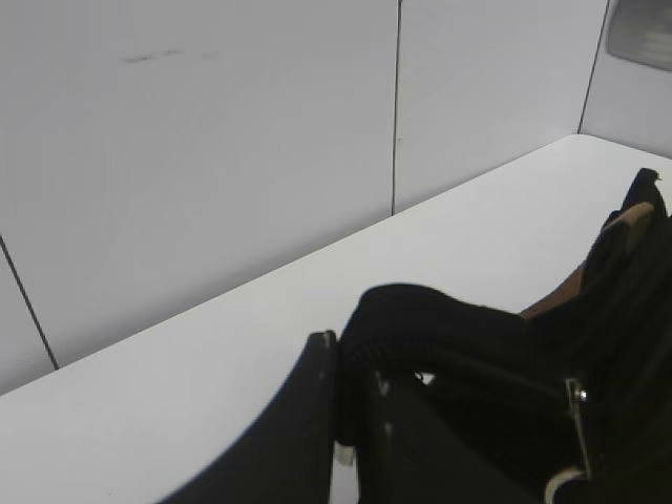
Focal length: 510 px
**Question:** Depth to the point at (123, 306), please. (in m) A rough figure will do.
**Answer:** 0.43 metres

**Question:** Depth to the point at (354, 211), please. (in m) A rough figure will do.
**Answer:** 0.57 metres

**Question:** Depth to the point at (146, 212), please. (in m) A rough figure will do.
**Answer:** 0.43 metres

